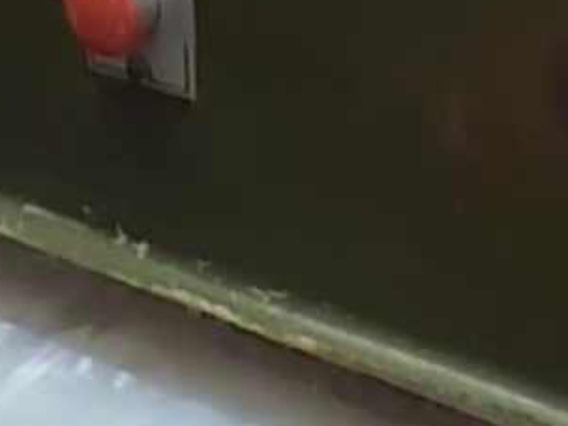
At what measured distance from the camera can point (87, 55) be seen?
51.8cm

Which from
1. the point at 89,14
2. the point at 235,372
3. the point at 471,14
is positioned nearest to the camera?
the point at 89,14

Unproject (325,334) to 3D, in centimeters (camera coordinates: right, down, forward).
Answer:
(1.8, 5.4, 52.4)

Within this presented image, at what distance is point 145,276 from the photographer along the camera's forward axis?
571 mm

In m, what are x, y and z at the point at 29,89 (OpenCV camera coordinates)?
(-0.127, -0.062, 0.605)

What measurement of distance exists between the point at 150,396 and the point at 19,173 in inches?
6.67

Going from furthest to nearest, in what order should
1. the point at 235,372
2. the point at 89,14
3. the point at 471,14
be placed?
the point at 471,14 > the point at 235,372 > the point at 89,14

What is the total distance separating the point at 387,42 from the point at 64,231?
0.248 metres

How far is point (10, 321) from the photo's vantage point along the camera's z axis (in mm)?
648

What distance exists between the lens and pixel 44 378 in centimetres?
60.7

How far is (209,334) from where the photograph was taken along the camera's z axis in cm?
56.3

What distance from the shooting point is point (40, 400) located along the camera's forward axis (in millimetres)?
587

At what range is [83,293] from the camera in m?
0.611

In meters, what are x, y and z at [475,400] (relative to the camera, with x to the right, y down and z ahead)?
(0.079, 0.078, 0.484)

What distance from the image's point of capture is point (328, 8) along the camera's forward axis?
0.661 m

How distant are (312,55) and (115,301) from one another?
8.60 inches

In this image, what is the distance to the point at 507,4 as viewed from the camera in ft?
2.347

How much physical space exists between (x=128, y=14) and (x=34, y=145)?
184mm

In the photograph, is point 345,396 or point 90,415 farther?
point 90,415

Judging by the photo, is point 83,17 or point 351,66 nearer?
point 83,17

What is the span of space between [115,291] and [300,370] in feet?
0.367

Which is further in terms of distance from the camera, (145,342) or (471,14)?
(471,14)

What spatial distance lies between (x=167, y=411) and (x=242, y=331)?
0.200 ft
